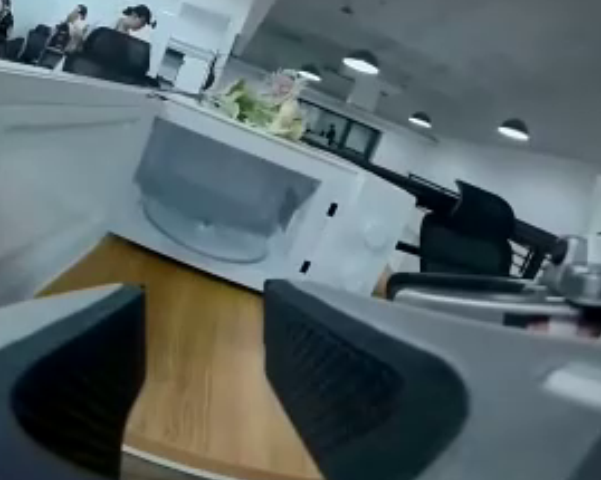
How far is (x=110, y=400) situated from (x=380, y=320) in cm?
8.6

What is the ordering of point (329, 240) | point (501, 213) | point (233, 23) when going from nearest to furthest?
point (329, 240), point (501, 213), point (233, 23)

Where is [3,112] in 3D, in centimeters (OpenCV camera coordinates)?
(-17.9, -6.6, 14.4)

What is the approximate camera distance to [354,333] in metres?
0.08

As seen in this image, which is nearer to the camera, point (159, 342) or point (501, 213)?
point (159, 342)

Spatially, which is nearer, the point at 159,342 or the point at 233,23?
the point at 159,342

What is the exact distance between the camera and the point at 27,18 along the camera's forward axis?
3.21 m

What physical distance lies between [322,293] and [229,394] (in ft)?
1.04

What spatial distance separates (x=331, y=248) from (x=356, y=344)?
0.47 metres

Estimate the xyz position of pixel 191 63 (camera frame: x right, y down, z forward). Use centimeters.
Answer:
(-168.4, -276.7, 464.6)

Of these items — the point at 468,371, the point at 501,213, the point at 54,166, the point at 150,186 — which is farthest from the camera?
the point at 501,213

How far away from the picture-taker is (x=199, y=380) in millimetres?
368

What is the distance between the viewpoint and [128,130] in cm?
38.0

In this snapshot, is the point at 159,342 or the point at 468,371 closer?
the point at 468,371

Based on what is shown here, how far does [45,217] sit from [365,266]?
44.0cm

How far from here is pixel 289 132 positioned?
578mm

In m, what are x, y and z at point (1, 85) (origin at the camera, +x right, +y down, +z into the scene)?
(-0.169, -0.077, 0.129)

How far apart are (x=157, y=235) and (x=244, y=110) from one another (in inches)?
10.07

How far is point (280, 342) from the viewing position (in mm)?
117

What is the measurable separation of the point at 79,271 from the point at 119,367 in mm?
375

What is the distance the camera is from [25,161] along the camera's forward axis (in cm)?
19.9

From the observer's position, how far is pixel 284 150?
1.619 ft

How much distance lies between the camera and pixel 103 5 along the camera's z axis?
3577mm
